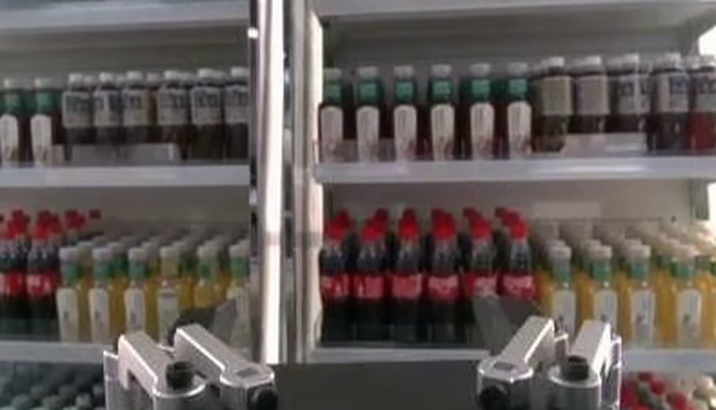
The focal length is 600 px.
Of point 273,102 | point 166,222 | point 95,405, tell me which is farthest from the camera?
point 166,222

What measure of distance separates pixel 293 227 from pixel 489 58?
0.66 m

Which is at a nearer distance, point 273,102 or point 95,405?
point 273,102

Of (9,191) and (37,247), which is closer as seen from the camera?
(37,247)

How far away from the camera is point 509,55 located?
4.703 feet

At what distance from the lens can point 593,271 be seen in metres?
1.12

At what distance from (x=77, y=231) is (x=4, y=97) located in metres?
0.33

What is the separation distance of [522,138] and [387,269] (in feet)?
1.18

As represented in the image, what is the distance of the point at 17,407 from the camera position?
1.28m

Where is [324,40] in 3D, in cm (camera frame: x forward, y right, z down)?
(131.7, -7.5, -36.3)

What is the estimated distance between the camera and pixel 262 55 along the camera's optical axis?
105.1 cm

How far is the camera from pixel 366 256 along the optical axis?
116.6 centimetres

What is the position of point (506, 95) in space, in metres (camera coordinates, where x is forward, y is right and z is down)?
(1.165, 0.286, -0.213)

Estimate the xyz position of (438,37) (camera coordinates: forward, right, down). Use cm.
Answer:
(140.0, 18.9, -39.3)

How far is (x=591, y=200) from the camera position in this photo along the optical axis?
146.0 cm

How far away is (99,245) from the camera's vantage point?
1298 mm

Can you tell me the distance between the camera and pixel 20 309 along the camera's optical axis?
1.24 metres

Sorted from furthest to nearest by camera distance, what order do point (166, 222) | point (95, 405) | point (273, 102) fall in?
point (166, 222) > point (95, 405) > point (273, 102)

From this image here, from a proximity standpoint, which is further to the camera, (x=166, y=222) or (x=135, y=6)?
(x=166, y=222)

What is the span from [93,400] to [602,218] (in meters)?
1.22

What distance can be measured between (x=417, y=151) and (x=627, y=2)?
49.1cm

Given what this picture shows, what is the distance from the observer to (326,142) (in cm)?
117.3

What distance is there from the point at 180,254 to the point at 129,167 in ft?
0.66
